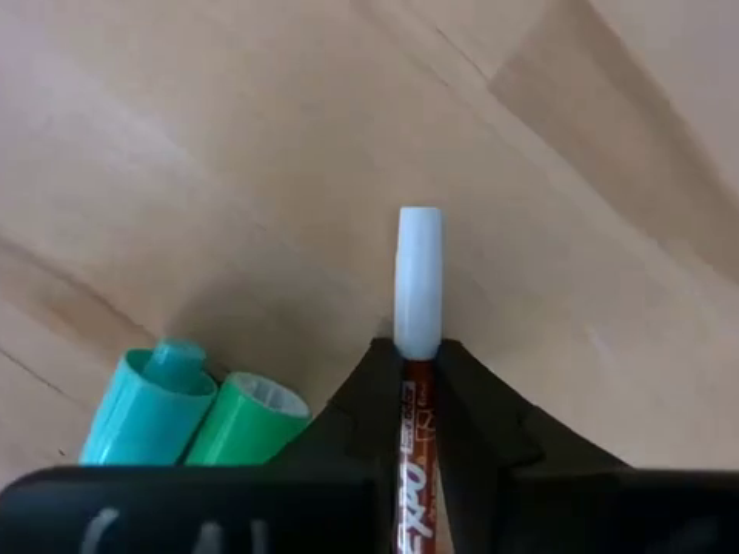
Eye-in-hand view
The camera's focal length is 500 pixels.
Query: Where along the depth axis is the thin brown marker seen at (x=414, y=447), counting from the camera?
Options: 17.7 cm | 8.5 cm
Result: 8.5 cm
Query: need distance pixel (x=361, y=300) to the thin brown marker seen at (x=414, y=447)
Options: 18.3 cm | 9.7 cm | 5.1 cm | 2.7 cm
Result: 2.7 cm
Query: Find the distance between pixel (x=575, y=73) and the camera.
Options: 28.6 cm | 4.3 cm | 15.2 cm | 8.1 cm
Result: 8.1 cm
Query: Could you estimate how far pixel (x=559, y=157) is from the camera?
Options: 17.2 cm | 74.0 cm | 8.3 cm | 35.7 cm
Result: 8.3 cm
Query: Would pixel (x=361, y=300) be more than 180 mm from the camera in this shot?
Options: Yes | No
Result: No
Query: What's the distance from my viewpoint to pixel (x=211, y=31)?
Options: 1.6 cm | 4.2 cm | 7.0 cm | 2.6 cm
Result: 7.0 cm
